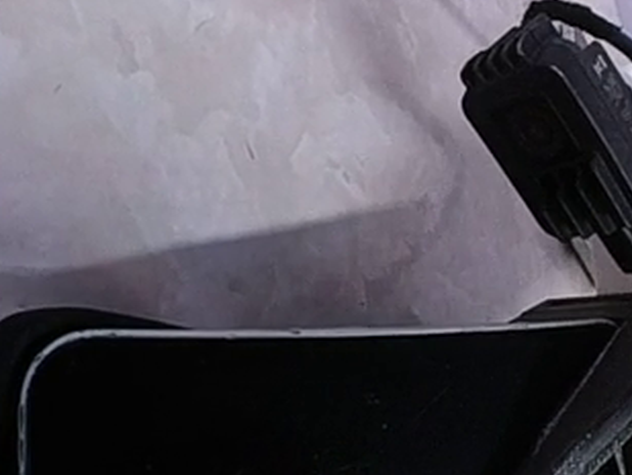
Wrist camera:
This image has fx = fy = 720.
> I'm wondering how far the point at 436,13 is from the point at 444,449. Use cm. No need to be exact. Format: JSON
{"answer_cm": 17}
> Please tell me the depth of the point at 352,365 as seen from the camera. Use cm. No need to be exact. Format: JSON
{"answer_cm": 13}
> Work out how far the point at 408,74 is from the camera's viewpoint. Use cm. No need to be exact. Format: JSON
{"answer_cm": 23}
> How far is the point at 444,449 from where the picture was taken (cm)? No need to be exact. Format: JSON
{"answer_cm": 14}
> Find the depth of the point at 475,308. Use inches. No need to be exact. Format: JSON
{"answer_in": 10}
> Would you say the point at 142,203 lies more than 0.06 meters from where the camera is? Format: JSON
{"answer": true}
